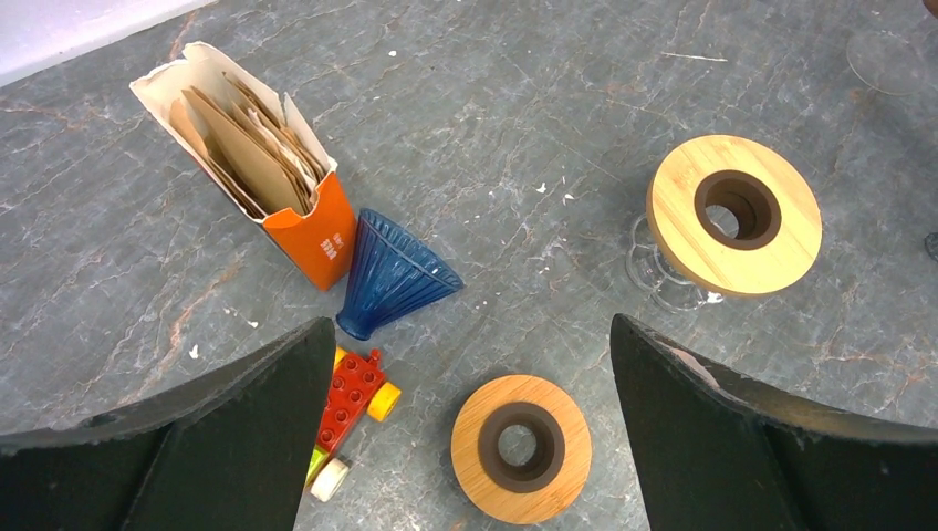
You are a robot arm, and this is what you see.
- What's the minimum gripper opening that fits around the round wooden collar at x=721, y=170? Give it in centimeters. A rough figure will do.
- 12cm
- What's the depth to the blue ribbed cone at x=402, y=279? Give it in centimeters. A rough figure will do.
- 33cm
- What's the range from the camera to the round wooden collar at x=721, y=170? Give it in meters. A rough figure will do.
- 0.34m
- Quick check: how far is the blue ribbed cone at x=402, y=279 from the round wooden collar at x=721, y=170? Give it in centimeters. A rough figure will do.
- 24cm
